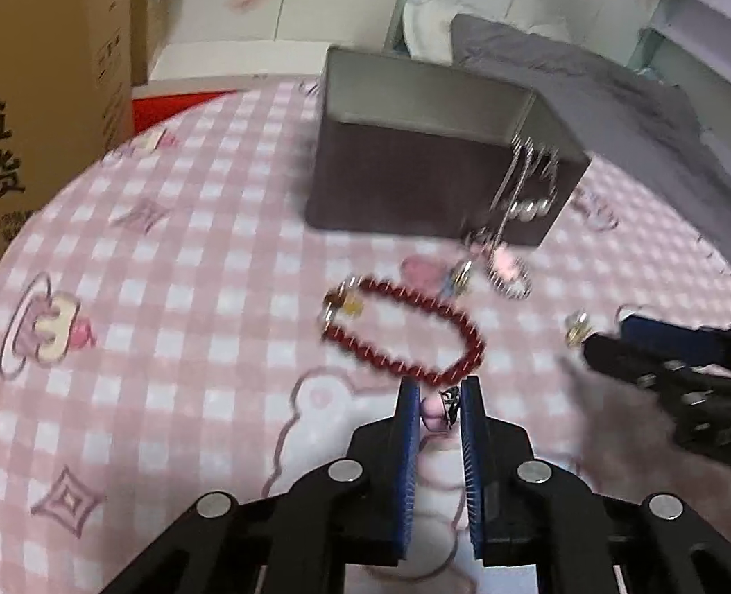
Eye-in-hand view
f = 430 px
Operator: Can you tell how far the little pink bear charm near [435, 409] is from the camera? Reply in plain English.
Robot: Somewhere near 13.0 cm.
Operator: Along the viewing direction, how far away is pixel [433, 89]? Reply in plain English.
Robot: Looks like 25.2 cm.
Operator: what depth is pixel [122, 140] at
Reply in plain English.
Robot: It's 78.4 cm away.
Operator: How much farther from the viewer is pixel [132, 457] than pixel [473, 411]? Reply in plain English.
Robot: Just about 3.4 cm.
Operator: Quick check: how far is pixel [433, 89] from the little pink bear charm near [435, 409]? Reply in plain English.
Robot: About 21.0 cm, straight-line.
Operator: depth from camera for pixel [522, 37]
Reply in plain English.
Robot: Pixel [522, 37] sits about 107.2 cm away.
Operator: Give the depth of pixel [123, 256] relative to the camera. Reply in plain English.
Robot: 18.7 cm.
